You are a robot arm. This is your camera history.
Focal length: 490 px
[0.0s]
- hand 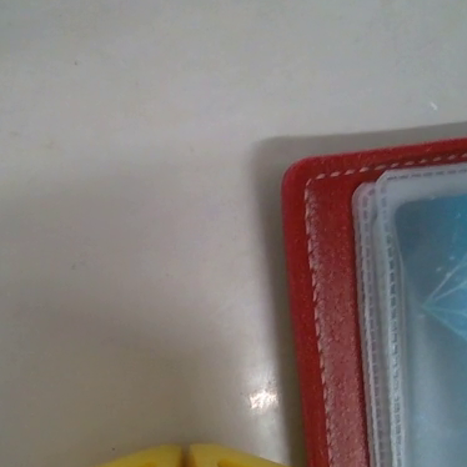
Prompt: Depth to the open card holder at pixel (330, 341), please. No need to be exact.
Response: about 0.09 m

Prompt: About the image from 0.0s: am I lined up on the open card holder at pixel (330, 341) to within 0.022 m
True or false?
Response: false

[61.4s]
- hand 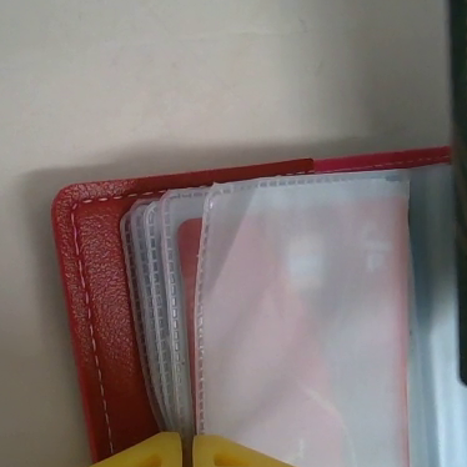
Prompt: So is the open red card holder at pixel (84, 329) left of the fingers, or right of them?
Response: left

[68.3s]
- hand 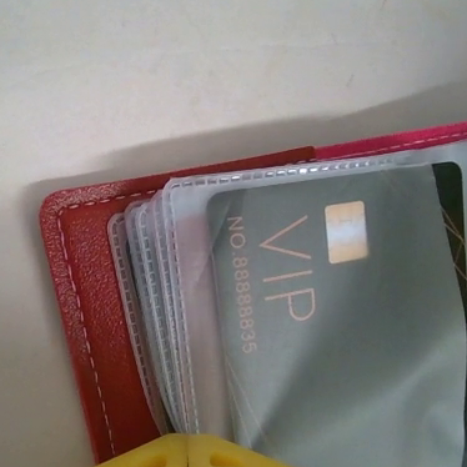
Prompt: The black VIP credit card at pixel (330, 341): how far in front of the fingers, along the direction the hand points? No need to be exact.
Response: about 0.01 m

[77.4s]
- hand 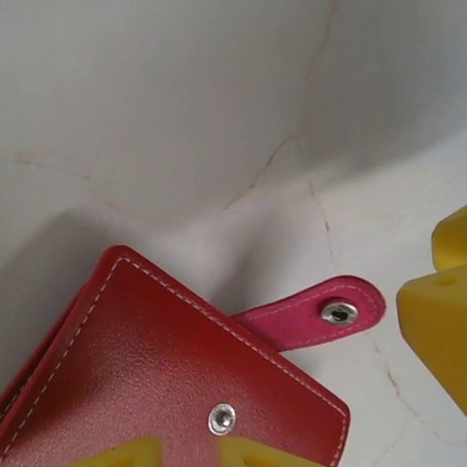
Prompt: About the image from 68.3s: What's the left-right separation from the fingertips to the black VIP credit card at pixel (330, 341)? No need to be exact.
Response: 0.03 m to the right

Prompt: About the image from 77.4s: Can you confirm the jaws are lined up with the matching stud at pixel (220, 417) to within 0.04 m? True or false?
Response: true

